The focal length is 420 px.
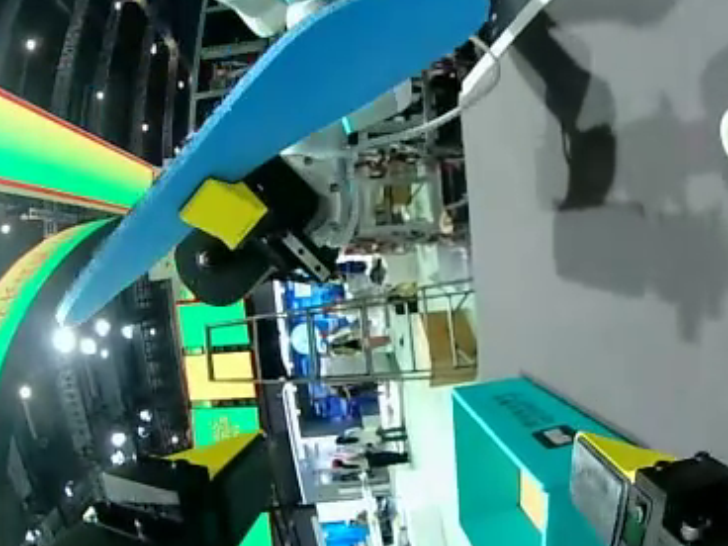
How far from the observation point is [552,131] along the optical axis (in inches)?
21.25

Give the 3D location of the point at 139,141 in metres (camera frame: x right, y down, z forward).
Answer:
(-3.240, -1.835, 5.117)

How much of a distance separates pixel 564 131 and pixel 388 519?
21.419 ft

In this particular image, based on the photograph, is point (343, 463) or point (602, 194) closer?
point (602, 194)

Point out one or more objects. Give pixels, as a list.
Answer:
- insole (295, 111)

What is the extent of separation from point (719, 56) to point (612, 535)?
377mm

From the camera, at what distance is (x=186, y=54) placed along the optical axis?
5.338 meters

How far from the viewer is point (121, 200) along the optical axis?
437.2 centimetres

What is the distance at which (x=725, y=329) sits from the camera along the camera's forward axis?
257 mm

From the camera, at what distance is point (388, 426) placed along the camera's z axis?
6.174m

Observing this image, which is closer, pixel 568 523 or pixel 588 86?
pixel 568 523

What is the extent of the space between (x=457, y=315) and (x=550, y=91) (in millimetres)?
2990

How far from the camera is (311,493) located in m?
5.917

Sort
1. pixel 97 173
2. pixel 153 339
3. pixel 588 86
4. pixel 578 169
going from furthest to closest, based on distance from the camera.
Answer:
pixel 153 339 > pixel 97 173 > pixel 578 169 > pixel 588 86

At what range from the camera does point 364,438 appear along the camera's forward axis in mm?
6133

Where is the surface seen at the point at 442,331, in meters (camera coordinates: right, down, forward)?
(0.630, 0.475, 3.346)

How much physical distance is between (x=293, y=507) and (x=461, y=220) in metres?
5.211

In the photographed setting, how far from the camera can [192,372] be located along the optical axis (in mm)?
5879
